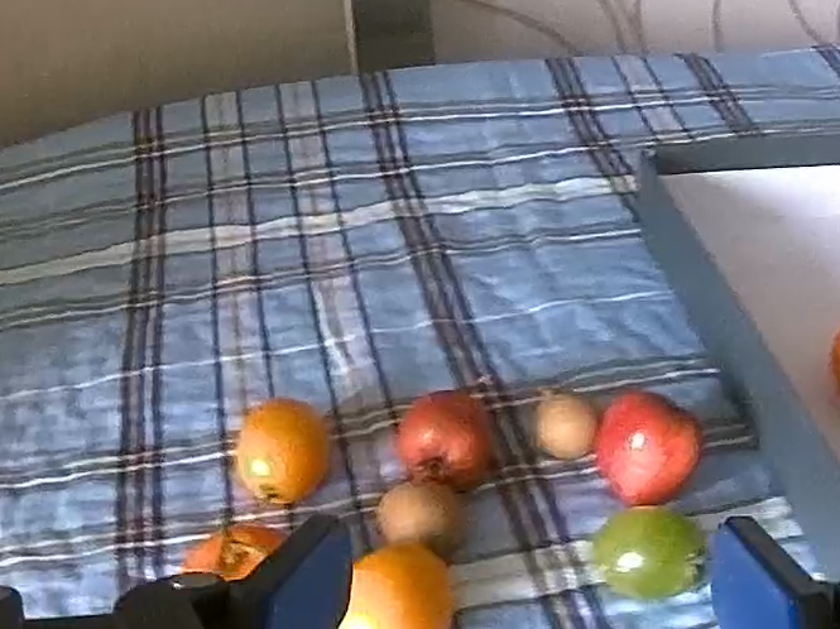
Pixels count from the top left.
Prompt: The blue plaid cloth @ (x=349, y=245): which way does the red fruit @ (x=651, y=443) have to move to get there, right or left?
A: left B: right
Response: A

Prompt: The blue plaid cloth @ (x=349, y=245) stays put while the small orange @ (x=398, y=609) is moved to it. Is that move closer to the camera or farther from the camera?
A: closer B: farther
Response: B

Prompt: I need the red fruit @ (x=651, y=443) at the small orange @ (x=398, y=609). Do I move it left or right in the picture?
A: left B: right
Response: A

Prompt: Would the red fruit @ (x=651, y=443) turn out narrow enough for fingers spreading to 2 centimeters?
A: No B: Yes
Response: A

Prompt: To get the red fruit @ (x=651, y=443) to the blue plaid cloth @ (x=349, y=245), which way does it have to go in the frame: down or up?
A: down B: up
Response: B

